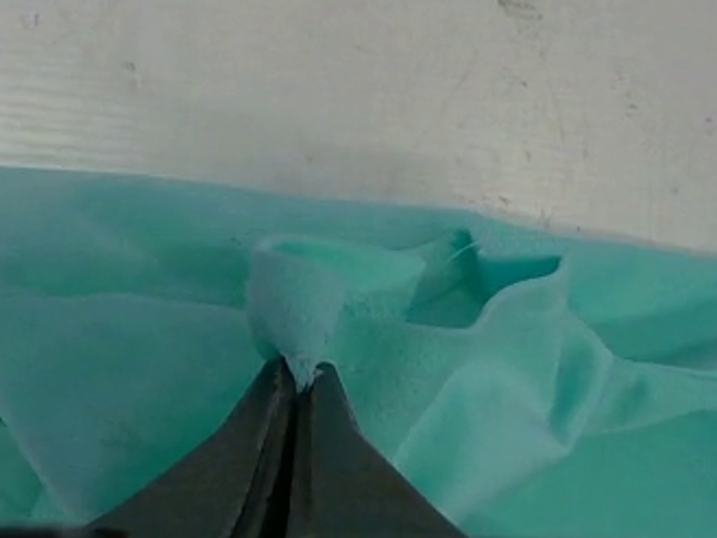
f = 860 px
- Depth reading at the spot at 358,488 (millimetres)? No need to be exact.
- Roughly 88 millimeters.
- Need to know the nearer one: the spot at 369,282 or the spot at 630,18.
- The closer one is the spot at 369,282.
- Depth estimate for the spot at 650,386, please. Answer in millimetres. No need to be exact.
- I'd estimate 297 millimeters.
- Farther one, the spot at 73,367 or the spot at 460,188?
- The spot at 460,188, it's more distant.
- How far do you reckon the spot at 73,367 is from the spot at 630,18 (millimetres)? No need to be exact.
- Roughly 227 millimeters in a straight line.
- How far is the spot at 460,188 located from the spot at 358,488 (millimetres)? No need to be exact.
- Best guess: 200 millimeters.
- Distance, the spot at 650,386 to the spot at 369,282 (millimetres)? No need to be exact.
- About 170 millimeters, straight-line.
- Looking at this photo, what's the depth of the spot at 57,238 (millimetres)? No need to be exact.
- Approximately 219 millimeters.
